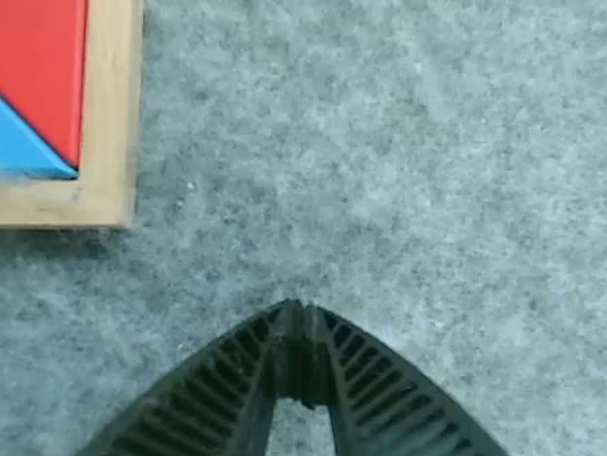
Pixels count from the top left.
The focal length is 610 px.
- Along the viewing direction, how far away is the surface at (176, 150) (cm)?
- The depth is 13.7 cm.
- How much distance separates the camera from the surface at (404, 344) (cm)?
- I'd estimate 13.5 cm.
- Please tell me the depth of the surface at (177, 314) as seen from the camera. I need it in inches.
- Its depth is about 5.3 in.
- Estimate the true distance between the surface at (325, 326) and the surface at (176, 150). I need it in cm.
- ~5.3 cm
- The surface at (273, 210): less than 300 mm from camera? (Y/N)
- Y
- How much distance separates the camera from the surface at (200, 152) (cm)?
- Roughly 13.7 cm.
